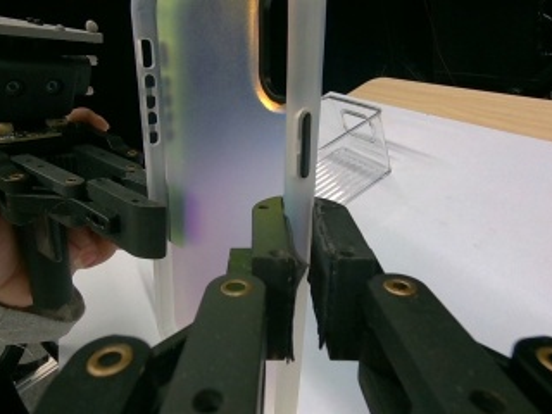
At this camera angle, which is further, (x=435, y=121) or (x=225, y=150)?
(x=435, y=121)

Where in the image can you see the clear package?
[349,142]

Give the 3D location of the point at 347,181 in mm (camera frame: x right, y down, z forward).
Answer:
(78, -28, 416)

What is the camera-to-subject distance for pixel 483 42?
1.38 meters

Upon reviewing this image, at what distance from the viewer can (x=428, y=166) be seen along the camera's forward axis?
0.39m

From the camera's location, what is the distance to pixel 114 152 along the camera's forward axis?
9.14 inches

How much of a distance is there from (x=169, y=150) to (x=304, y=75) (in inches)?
4.44

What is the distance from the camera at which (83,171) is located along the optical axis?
0.22 metres

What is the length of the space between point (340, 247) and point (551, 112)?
45.3 centimetres

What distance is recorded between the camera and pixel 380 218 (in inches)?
14.04

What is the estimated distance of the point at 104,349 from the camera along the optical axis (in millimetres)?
59

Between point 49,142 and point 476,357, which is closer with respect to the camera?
point 476,357

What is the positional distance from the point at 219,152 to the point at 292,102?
3.24 inches

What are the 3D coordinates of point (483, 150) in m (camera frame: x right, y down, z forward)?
(0.207, -0.056, 0.378)

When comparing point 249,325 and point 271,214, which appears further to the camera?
point 271,214

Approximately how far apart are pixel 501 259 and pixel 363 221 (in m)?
0.12

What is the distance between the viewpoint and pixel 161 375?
6.2 cm

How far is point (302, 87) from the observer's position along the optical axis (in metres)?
0.08
